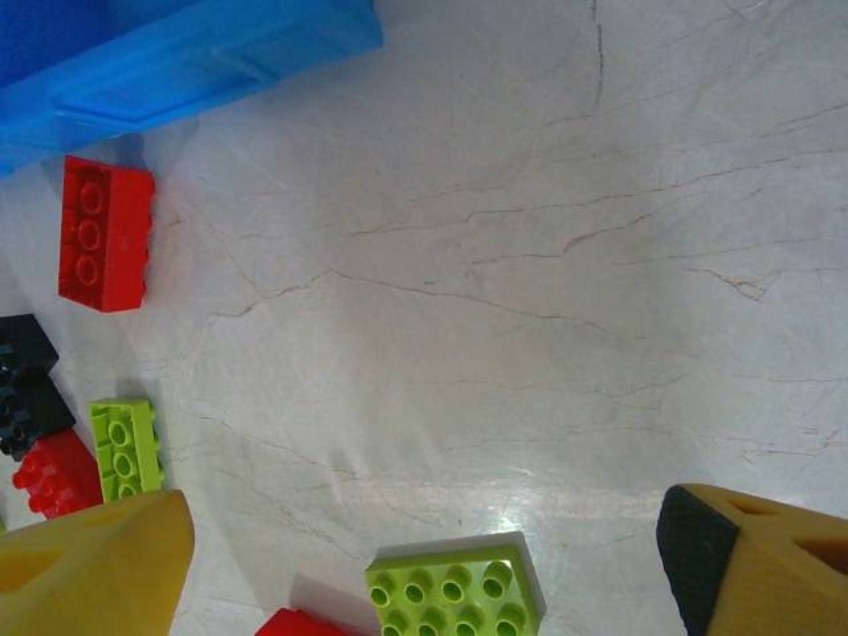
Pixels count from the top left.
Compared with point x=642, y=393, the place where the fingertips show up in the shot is lower.
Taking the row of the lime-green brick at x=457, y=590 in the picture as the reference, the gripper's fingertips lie above it.
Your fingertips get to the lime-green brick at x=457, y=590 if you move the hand 0.013m to the right, 0.103m down and 0.061m forward.
